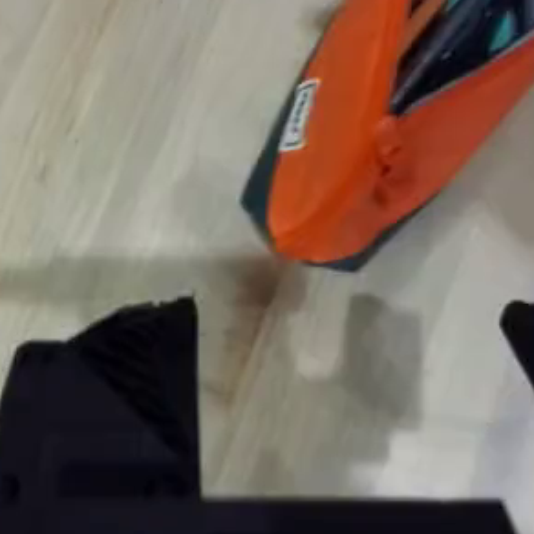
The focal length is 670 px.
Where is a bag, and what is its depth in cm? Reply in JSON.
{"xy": [355, 132], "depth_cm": 28.9}
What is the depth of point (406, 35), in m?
0.35
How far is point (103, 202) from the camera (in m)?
0.38
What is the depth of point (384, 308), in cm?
37.5
